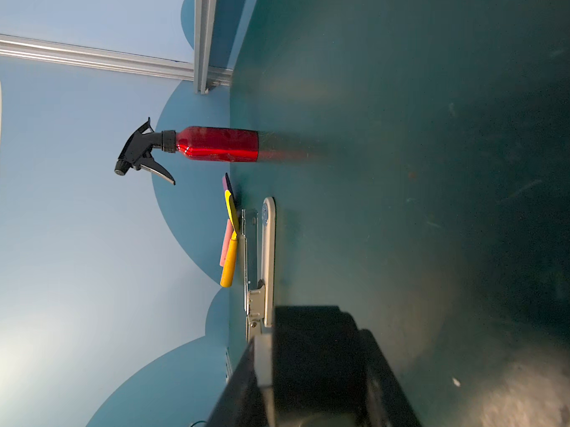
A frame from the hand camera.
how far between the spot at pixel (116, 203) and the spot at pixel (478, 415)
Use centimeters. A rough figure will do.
About 82 cm

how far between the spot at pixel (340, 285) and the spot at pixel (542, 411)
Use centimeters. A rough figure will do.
About 12 cm

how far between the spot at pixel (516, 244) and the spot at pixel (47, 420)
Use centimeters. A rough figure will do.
About 101 cm

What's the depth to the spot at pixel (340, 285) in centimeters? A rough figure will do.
About 19 cm

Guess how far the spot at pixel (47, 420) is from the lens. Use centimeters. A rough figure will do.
About 74 cm

